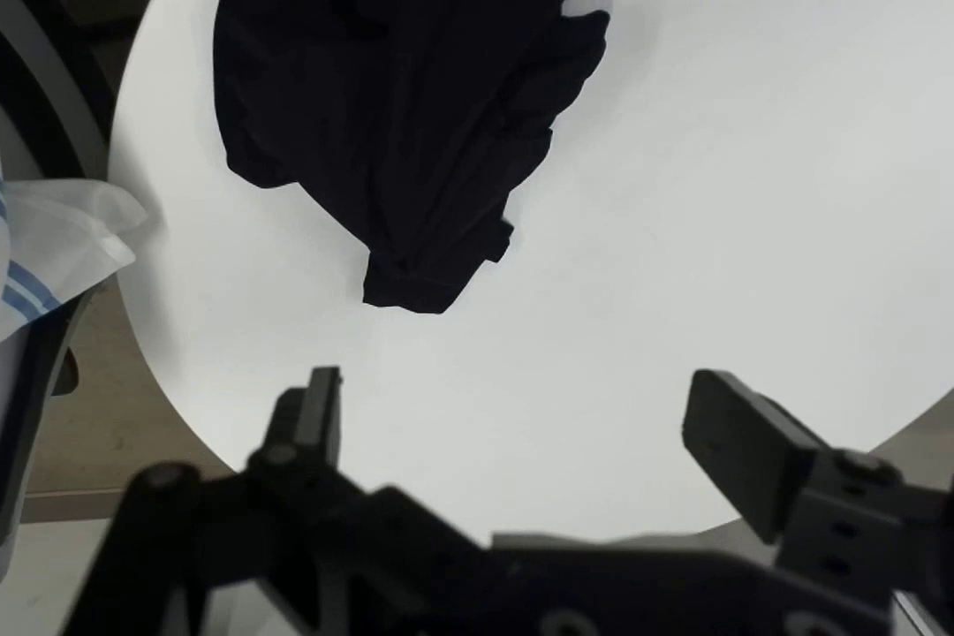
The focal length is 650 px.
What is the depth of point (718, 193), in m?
0.561
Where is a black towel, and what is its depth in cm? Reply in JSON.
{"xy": [390, 98], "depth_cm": 46.3}
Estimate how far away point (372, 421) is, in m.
0.730
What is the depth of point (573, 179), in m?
0.548
